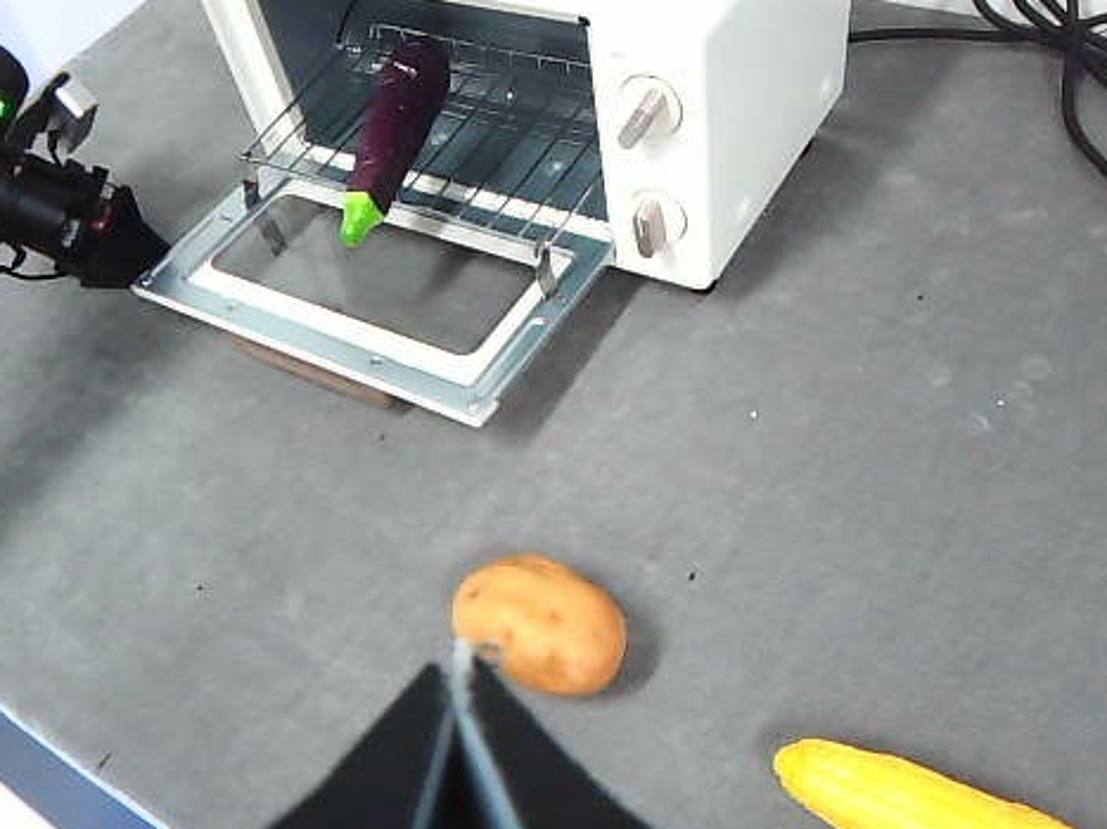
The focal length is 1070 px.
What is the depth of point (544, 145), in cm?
76.0
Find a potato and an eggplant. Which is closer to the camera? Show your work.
Potato: pixel (532, 617), depth ≈ 51.2 cm
Eggplant: pixel (418, 72), depth ≈ 69.1 cm
Depths: 51.2 < 69.1
Closer to the camera: potato
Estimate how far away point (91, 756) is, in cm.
57.6
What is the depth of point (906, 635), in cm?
52.8
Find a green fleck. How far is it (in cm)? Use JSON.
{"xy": [359, 219], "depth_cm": 65.4}
